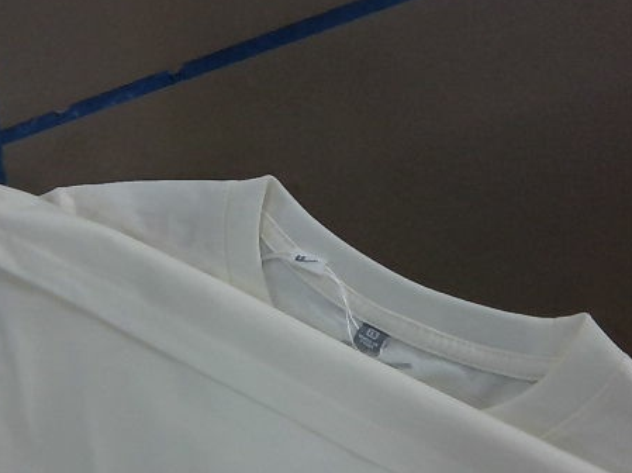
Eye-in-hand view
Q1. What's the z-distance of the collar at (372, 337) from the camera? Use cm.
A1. I'd say 32.4 cm.

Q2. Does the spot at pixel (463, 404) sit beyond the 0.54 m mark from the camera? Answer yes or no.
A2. No.

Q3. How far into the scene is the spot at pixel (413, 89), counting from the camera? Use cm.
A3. I'd estimate 32.6 cm.

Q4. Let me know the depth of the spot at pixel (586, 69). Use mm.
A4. The camera is 303 mm from the spot at pixel (586, 69).

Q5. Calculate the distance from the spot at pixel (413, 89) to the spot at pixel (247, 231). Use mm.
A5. My estimate is 113 mm.

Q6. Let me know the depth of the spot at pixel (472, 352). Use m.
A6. 0.309 m or so.

